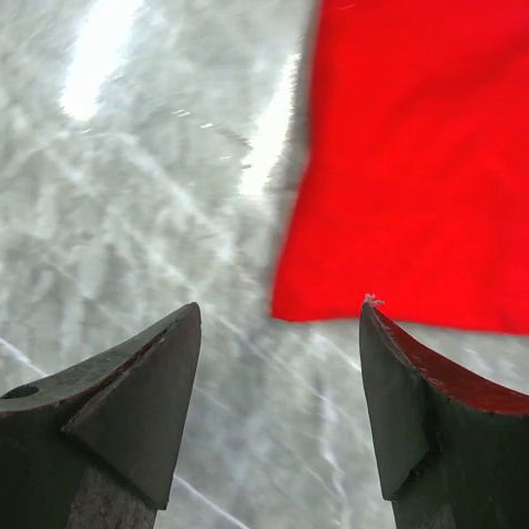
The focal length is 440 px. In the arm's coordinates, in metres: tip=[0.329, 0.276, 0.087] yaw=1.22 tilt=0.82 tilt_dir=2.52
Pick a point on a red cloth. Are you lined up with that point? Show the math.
Red cloth: at (468, 192)
Going straight down, the gripper lands at: (243, 285)
Offset right in the image ≈ 0.117 m
Offset up in the image ≈ 0.047 m
Image right, in the arm's axes = (cos(yaw), sin(yaw)) = (cos(1.22), sin(1.22)) = (0.344, 0.939)
Image up, in the arm's axes = (-sin(yaw), cos(yaw)) = (-0.939, 0.344)
Move = offset right × image right + offset up × image up = 0.117 × (0.344, 0.939) + 0.047 × (-0.939, 0.344) = (-0.004, 0.126) m
Target = tip + move = (0.329, 0.276) + (-0.004, 0.126) = (0.325, 0.402) m
Distance to move = √((-0.004)² + 0.126²) = 0.126 m
Lined up (within 0.02 m)? 0.126 ≥ 0.02, so no
